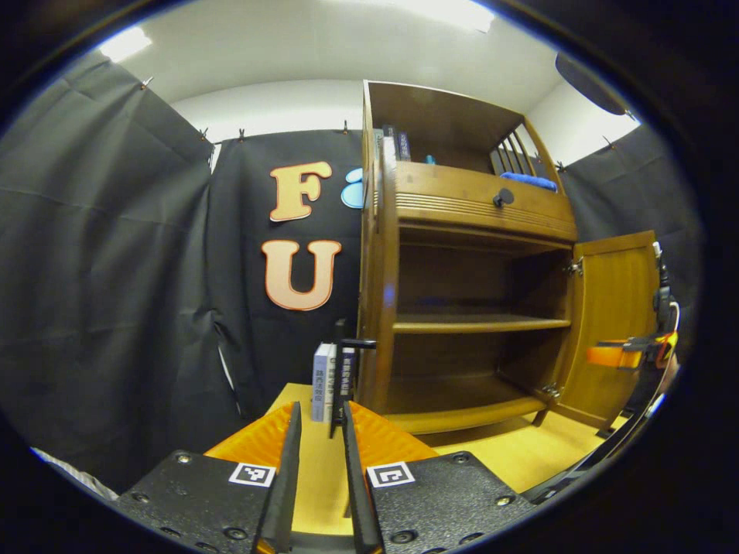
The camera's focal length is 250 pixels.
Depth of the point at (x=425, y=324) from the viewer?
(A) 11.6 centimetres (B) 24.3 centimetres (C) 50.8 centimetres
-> C
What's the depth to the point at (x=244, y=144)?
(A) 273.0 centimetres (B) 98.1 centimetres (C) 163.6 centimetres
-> B
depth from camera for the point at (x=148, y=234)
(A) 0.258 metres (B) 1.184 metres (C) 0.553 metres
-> C
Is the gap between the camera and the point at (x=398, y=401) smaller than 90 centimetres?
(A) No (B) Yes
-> B
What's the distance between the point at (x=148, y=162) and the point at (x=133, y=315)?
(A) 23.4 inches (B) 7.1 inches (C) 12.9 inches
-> A
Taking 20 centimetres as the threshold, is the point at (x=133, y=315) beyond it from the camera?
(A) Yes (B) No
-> A
